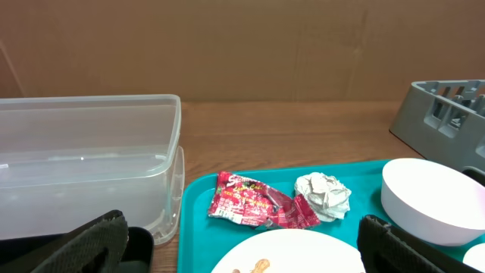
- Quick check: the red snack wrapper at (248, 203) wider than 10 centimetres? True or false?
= False
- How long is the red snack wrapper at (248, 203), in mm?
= 126
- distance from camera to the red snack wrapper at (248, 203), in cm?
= 30.5
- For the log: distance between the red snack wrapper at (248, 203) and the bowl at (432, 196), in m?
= 0.218
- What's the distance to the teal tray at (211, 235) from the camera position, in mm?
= 282
